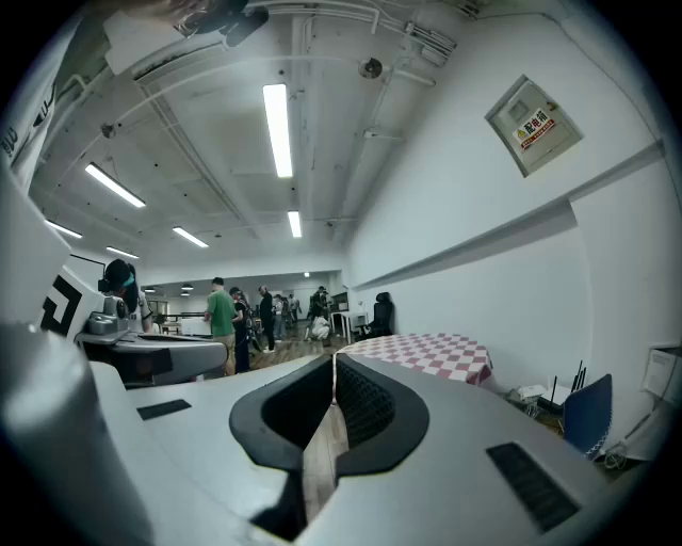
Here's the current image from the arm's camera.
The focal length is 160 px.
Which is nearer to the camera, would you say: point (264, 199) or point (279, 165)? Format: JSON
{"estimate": "point (279, 165)"}
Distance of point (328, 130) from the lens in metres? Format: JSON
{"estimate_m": 1.77}
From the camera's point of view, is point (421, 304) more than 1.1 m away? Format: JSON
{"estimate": true}
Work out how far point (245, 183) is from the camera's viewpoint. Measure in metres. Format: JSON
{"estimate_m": 2.61}
